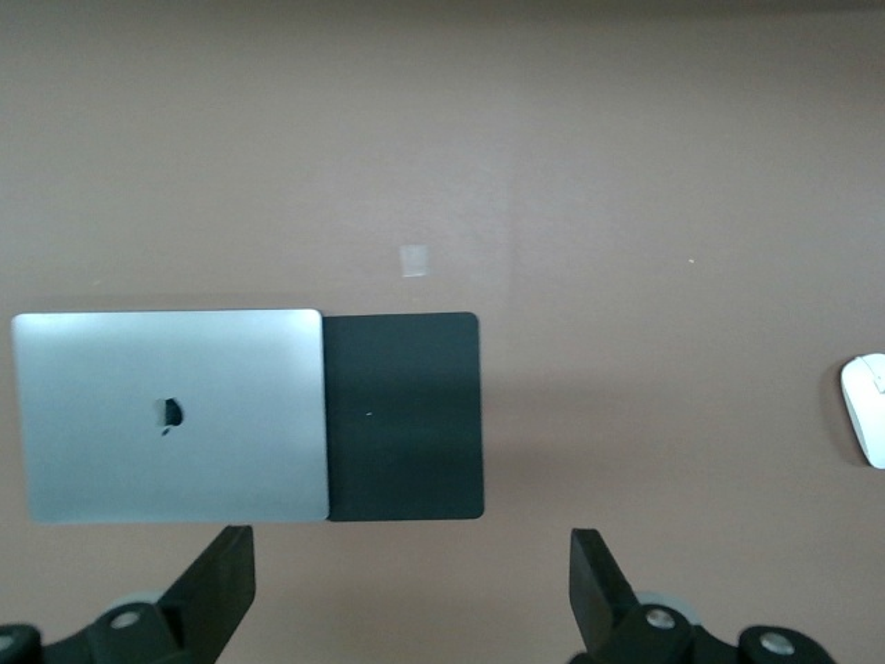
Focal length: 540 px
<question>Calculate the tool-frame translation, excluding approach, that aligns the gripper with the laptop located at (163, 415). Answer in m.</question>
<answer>left: 0.267, then down: 0.045</answer>
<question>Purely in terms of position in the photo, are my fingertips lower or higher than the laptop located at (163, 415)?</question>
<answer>lower</answer>
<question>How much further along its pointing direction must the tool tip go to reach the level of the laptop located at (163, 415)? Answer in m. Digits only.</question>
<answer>0.353</answer>
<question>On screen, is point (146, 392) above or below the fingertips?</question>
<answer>above</answer>
